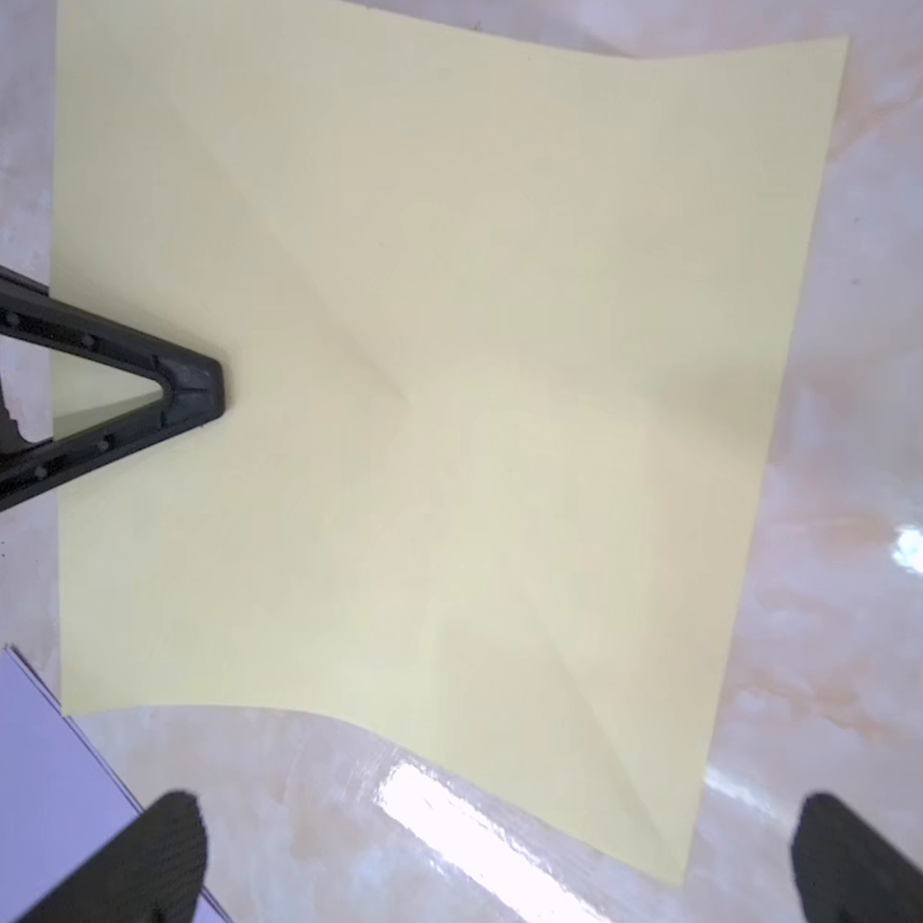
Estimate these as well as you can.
1. The purple sheet at (45, 801) sits on which side of the fingers, left or right? Tell me briefly.
From what I can see, left.
2. Looking down the gripper's axis, how far ahead of the tips is the purple sheet at (45, 801) in cm? Round it. Tell me briefly.
Approx. 13 cm.
